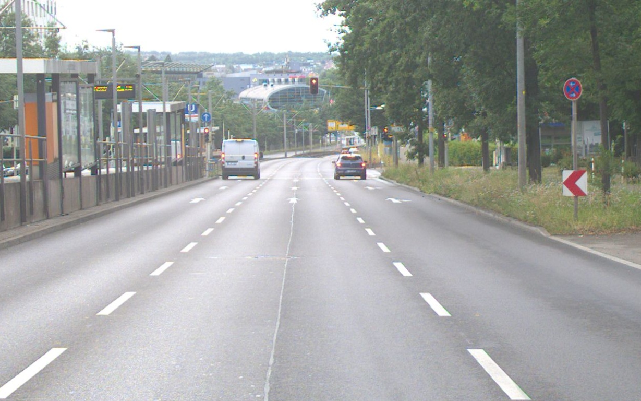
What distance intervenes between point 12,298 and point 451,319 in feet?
16.5

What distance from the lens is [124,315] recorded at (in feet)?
57.1

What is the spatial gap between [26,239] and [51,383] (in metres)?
18.3

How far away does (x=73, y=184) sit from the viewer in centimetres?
4069

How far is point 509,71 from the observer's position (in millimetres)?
47614

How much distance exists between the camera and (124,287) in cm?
2093

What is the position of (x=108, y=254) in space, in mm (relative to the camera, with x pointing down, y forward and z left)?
(831, 27558, 3266)

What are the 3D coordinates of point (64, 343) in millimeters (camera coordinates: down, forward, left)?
(1167, 14712, 2108)

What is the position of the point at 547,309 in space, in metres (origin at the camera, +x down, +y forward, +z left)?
(1.11, 18.35, -2.33)

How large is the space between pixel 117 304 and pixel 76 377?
6.06 m

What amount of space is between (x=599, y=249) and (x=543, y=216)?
28.9 ft

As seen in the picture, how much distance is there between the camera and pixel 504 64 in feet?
155

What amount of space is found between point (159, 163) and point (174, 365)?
160ft

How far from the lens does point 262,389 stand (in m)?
12.0

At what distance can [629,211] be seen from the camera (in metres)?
35.1

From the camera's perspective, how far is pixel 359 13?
257ft

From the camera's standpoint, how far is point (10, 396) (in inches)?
452
